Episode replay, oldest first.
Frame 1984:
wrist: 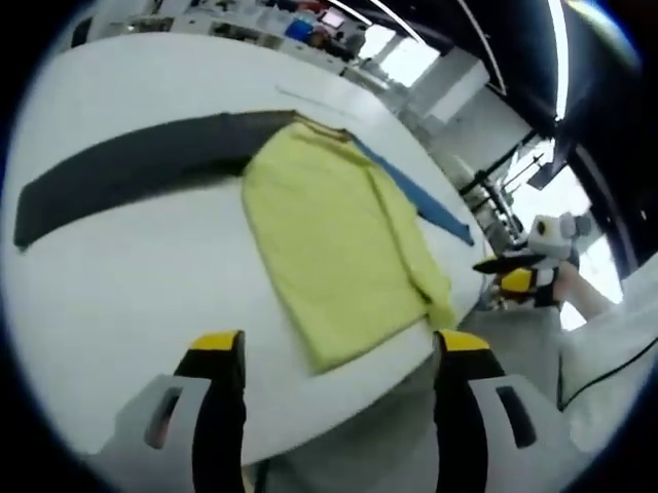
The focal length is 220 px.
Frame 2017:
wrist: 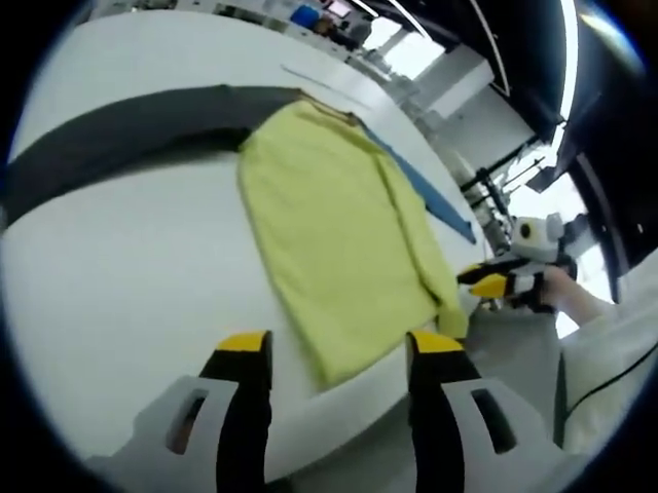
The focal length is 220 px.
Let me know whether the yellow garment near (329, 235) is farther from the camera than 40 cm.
nope

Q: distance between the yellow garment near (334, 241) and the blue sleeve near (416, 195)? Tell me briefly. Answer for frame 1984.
The distance is about 31.2 cm.

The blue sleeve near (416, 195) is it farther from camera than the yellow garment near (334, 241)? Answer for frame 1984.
yep

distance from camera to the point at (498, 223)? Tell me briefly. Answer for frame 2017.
It's 176.8 cm away.

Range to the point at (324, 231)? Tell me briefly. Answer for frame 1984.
It's roughly 23.2 cm from the lens.

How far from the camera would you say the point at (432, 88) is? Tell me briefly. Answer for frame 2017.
The camera is 320.7 cm from the point at (432, 88).

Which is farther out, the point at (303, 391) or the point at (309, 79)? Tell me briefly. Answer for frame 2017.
The point at (309, 79) is deeper.

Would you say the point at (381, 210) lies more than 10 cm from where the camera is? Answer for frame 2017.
yep

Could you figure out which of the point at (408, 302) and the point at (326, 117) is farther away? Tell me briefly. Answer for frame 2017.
I'd go with the point at (326, 117).

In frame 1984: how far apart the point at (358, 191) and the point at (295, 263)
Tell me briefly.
Approximately 17.5 cm.

